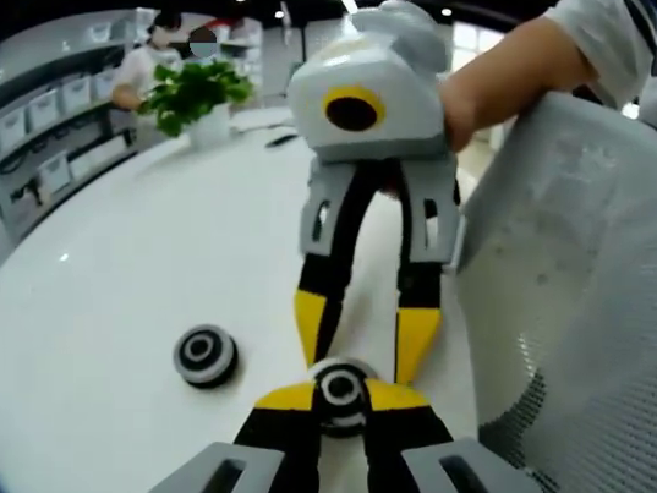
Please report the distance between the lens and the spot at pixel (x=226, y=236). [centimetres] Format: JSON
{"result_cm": 27.1}

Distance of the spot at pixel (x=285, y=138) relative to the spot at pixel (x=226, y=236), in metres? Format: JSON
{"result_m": 0.434}

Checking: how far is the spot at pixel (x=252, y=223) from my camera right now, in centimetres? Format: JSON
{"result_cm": 29.0}

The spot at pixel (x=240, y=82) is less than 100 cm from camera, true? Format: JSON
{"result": true}

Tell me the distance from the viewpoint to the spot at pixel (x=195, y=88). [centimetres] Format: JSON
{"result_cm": 56.1}

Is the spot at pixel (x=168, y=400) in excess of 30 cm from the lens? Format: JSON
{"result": false}

